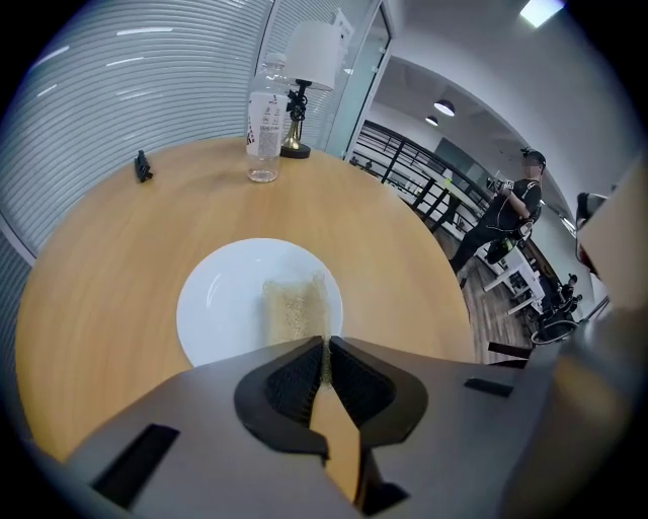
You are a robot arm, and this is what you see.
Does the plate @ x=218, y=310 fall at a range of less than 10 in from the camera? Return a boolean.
true
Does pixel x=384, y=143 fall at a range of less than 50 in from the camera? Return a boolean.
false
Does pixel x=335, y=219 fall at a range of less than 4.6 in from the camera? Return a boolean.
false
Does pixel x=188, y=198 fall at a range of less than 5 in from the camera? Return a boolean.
false
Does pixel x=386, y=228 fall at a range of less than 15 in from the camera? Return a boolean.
true
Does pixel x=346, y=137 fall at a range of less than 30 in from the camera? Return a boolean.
false
